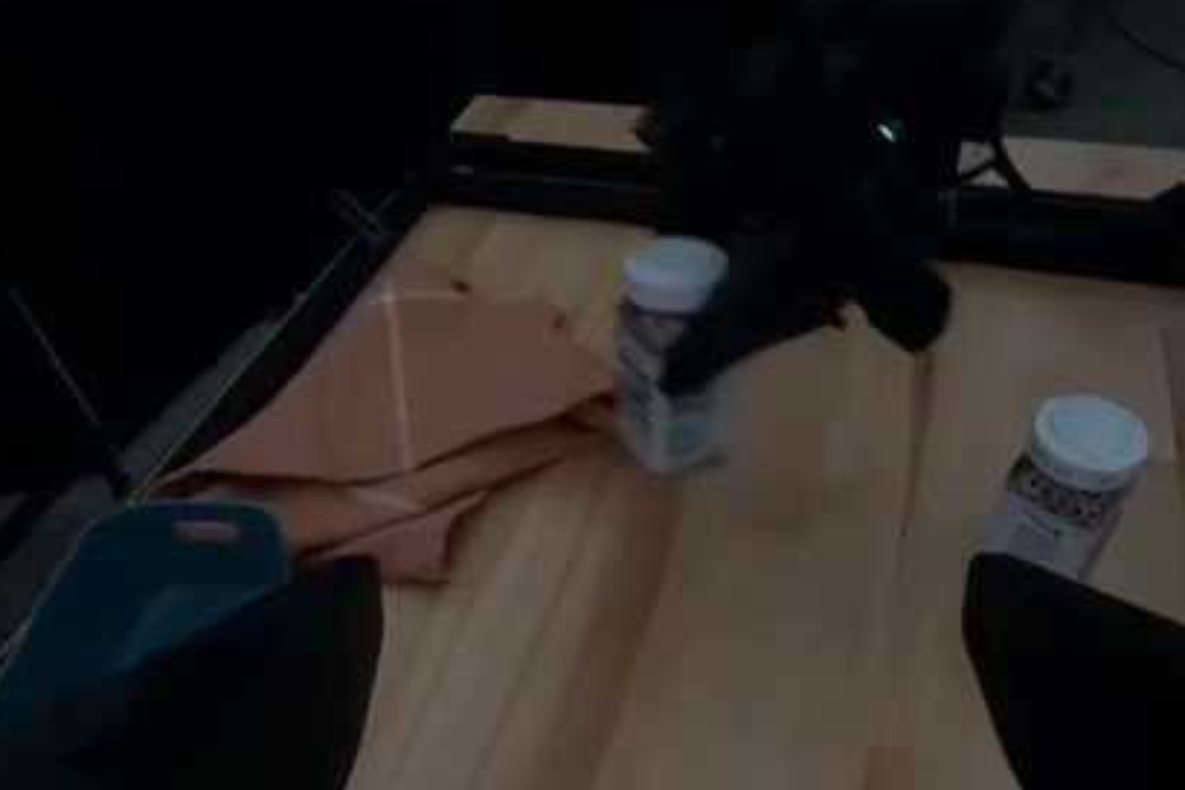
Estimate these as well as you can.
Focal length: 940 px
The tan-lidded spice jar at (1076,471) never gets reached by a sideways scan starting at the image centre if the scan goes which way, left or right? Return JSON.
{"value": "left"}
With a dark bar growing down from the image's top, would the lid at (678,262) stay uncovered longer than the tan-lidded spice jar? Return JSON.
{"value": "no"}
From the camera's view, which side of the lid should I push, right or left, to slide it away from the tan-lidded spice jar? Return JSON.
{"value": "right"}
